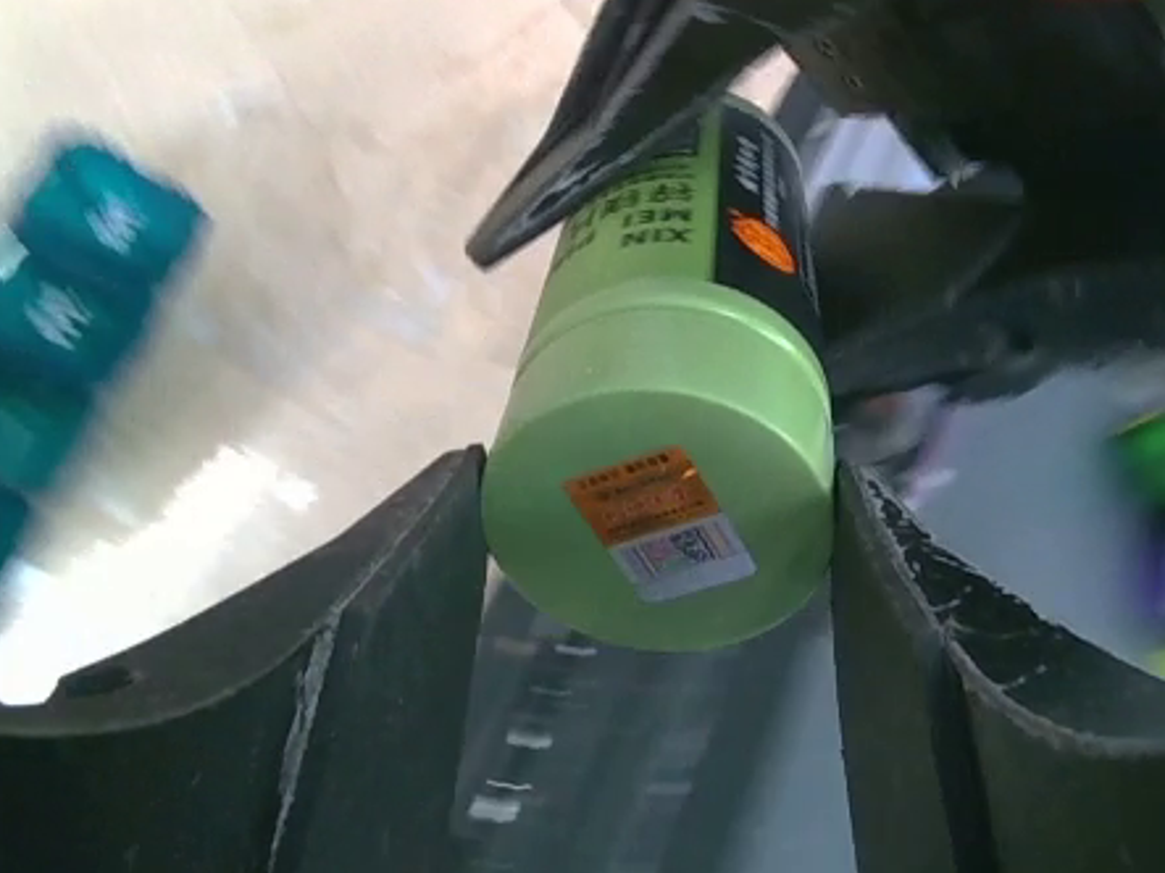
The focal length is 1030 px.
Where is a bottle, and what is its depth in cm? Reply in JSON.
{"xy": [658, 466], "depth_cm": 13.4}
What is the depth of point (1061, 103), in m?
0.164
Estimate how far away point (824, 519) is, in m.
0.138
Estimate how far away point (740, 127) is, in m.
0.204
